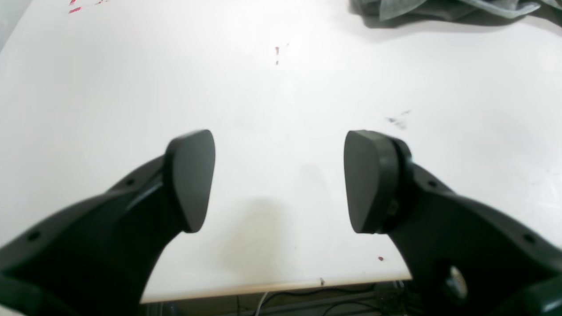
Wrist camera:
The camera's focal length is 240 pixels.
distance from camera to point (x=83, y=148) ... 23 centimeters
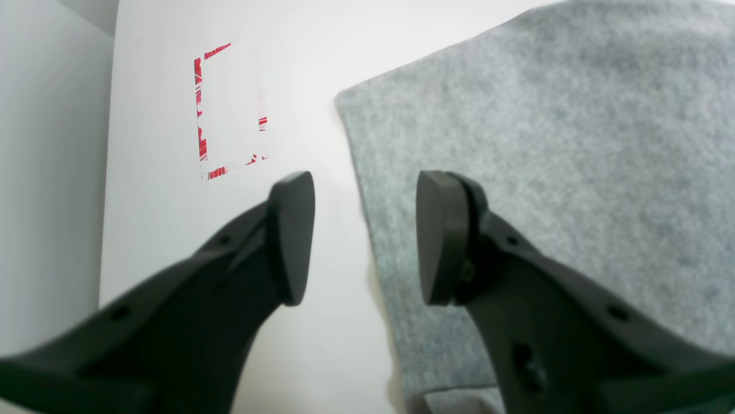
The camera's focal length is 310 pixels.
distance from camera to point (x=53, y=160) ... 43 centimeters
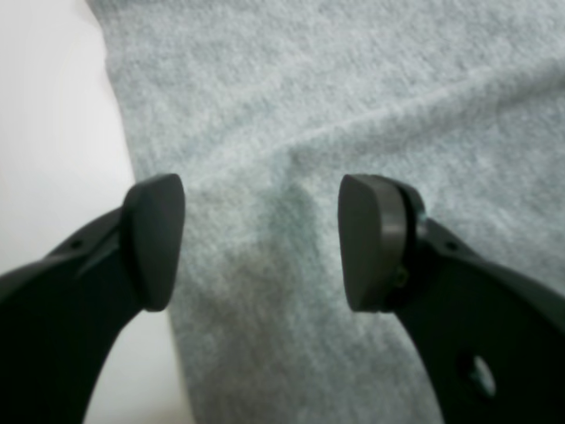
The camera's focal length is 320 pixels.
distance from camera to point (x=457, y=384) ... 7 centimeters
